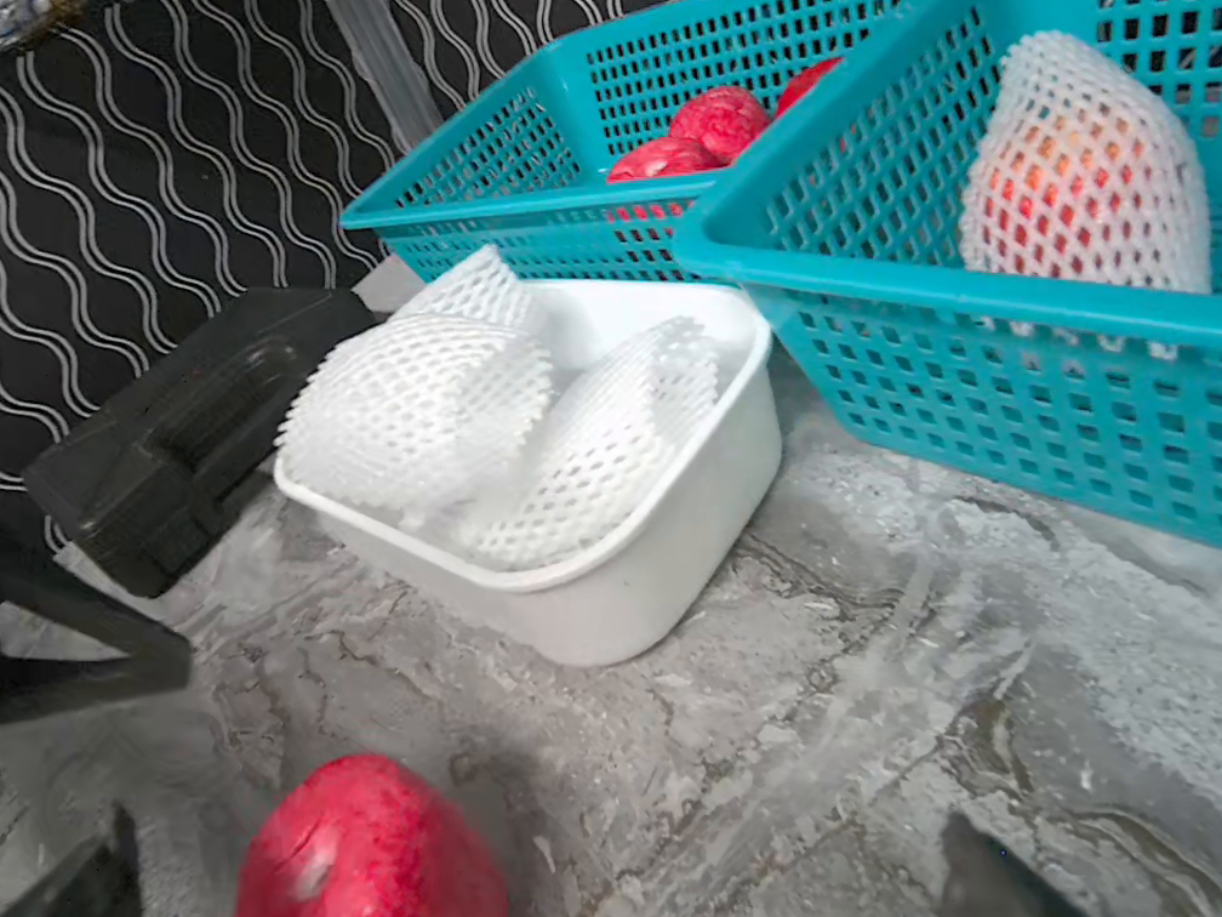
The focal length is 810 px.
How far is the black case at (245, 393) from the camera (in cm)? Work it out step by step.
Real span ≈ 22.5 cm
Edges: (78, 545), (354, 296)
Span in pixels = √((354 - 78)² + (545 - 296)²) = 372 px
Depth = focal length · real span / span in pixels = 810 · 22.5 / 372 = 49.0 cm
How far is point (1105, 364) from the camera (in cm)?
21.0
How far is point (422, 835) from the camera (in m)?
0.218
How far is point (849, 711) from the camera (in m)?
0.259
